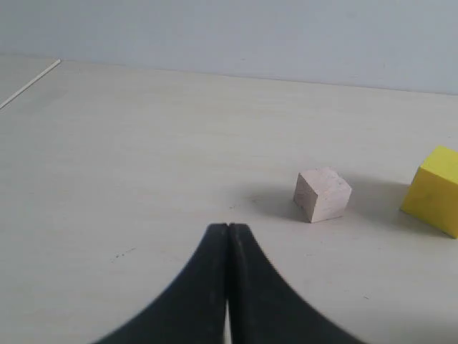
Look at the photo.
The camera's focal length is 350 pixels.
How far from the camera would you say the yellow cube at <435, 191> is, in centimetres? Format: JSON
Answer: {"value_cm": 35.5}
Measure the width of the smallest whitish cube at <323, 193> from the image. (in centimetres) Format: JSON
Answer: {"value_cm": 6.1}
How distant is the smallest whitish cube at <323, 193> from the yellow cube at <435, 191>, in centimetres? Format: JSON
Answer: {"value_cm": 11.3}
